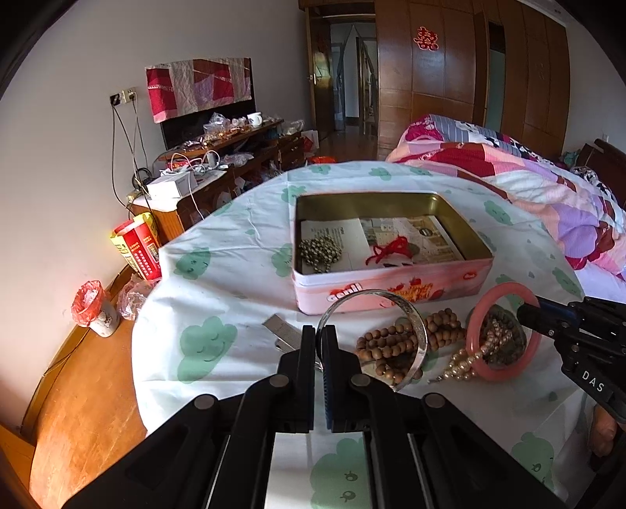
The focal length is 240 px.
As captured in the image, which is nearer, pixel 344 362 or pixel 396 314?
pixel 344 362

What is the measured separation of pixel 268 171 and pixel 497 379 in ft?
5.882

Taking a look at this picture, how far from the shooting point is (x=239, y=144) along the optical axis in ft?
4.928

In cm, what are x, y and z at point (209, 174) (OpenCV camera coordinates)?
(-53.3, -41.7, 111.8)

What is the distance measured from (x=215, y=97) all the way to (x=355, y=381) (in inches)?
68.67

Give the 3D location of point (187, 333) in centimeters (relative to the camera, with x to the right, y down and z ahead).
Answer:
(-11.0, 6.7, 18.3)

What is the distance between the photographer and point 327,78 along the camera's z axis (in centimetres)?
296.0

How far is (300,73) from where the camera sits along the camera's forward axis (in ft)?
7.693

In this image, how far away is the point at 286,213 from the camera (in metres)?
0.351

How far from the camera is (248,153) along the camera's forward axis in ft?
4.948

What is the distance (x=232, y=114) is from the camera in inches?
58.20

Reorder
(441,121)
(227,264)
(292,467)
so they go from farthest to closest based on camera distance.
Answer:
(441,121) → (227,264) → (292,467)

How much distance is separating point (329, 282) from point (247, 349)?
0.279 ft

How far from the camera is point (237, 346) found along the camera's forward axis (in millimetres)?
178

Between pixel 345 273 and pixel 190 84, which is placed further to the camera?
pixel 190 84

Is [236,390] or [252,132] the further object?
[252,132]

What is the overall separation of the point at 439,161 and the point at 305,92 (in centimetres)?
254.7

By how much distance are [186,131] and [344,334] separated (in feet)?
4.998

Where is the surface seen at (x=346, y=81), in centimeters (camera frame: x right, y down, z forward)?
(65.3, -352.8, 395.9)

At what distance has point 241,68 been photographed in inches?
53.73

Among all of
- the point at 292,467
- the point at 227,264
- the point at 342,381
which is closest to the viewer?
the point at 342,381

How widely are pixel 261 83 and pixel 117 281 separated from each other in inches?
77.83

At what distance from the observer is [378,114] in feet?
8.800
